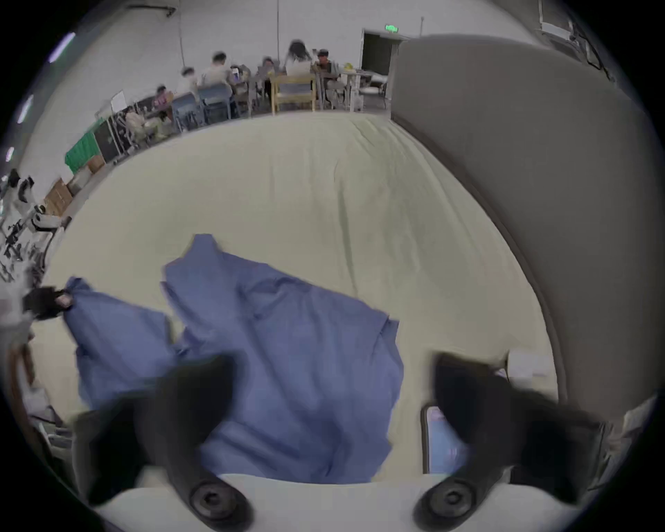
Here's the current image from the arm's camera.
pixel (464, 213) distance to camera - 0.39m.
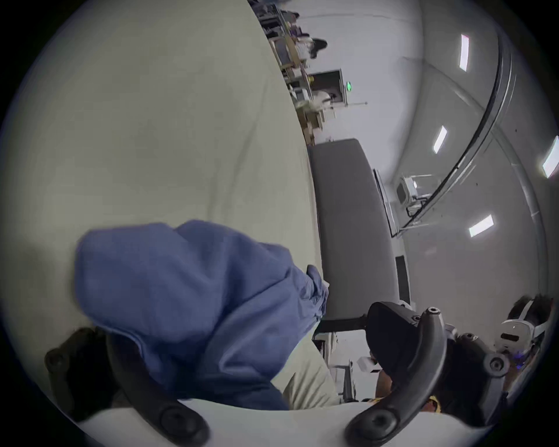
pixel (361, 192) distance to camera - 1.11m.
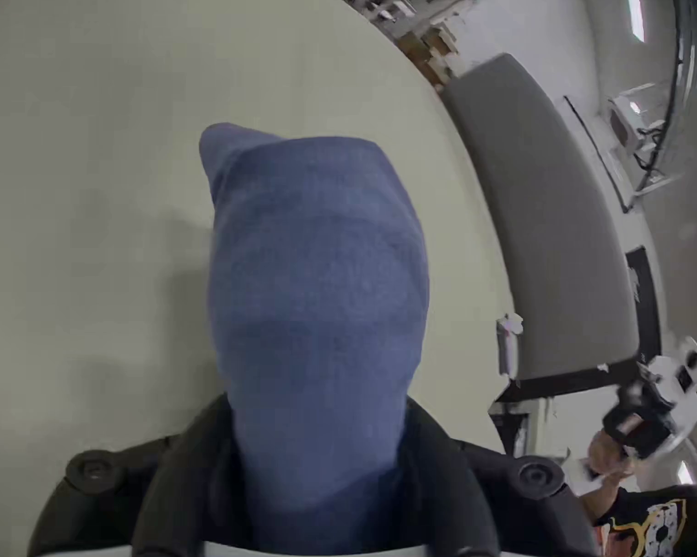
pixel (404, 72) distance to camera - 0.73m.
